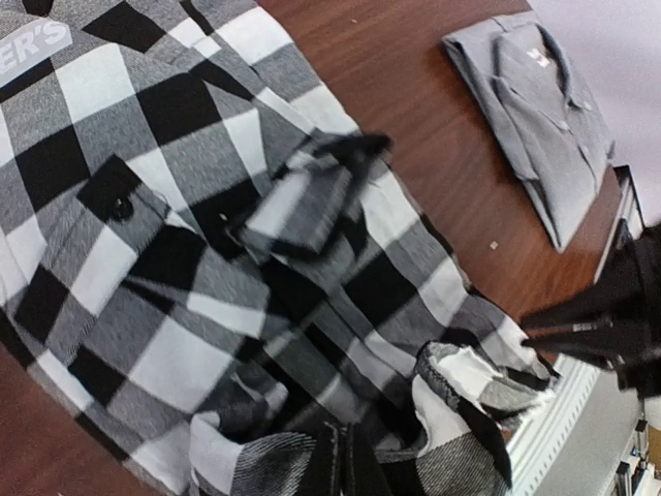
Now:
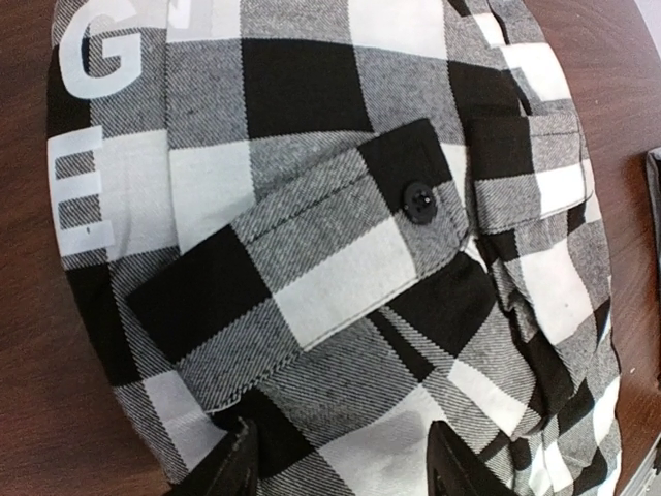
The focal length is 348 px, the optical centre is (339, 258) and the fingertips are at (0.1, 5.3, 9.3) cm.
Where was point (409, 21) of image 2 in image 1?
[103, 82]
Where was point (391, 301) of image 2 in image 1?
[130, 271]
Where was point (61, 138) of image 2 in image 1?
out of view
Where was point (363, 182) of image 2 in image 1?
[84, 214]
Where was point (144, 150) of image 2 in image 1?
out of view
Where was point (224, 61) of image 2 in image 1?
[11, 175]
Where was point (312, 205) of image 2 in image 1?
[67, 237]
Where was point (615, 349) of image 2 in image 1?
[437, 233]
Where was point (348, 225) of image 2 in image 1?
[87, 239]
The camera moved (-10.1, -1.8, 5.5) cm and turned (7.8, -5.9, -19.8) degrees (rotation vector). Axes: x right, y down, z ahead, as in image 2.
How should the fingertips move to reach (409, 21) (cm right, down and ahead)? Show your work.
Same point in image 1: (103, 82)
Lens distortion: too large to triangulate
Depth ≈ 10.8 cm
Right of the camera ≈ 2.6 cm
Down from the camera ≈ -8.9 cm
From the fingertips = (right, down, depth) − fingertips = (2.6, -8.9, 10.8) − (0.1, 5.3, 9.3) = (2.5, -14.2, 1.5) cm
Between the fingers? no
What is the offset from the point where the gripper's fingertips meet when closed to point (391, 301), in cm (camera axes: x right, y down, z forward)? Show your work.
Same point in image 1: (130, 271)
Lens distortion: too large to triangulate
Depth ≈ 10.2 cm
Right of the camera = (x − centre x) × depth ÷ focal length = (391 − 339) × 10.2 ÷ 348 = 1.5 cm
Down from the camera = (y − centre y) × depth ÷ focal length = (301 − 258) × 10.2 ÷ 348 = 1.3 cm
From the fingertips = (right, down, depth) − fingertips = (1.5, 1.3, 10.2) − (0.1, 5.3, 9.3) = (1.4, -4.0, 0.9) cm
Between the fingers? no
